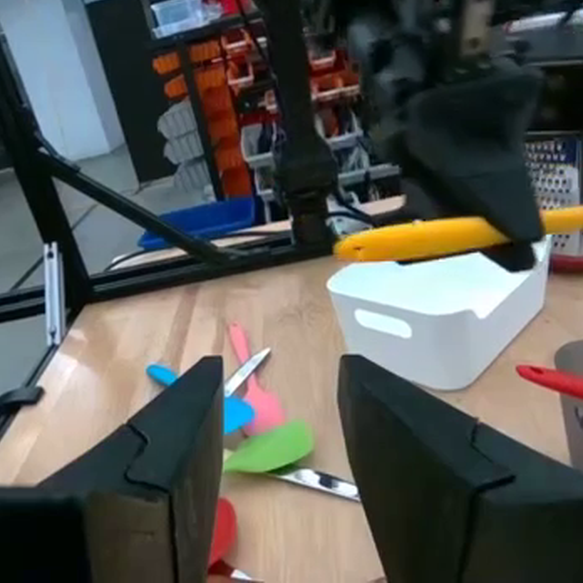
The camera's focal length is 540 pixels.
Of the red utensil at (565, 382) and the pink spatula at (260, 424), the fingertips are closer to the red utensil.
